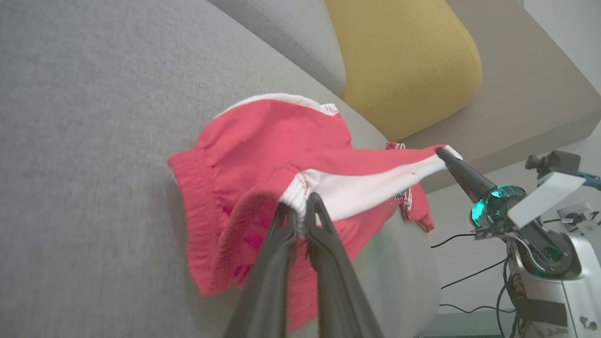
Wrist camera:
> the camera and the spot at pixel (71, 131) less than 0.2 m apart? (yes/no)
Yes
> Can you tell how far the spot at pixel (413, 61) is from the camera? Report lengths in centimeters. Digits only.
66.6
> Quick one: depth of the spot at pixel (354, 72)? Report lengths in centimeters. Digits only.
79.6
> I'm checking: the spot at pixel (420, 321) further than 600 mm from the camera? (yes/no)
No
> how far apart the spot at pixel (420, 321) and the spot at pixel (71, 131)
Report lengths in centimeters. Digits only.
54.8
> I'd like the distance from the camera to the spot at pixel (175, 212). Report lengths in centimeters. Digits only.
15.4
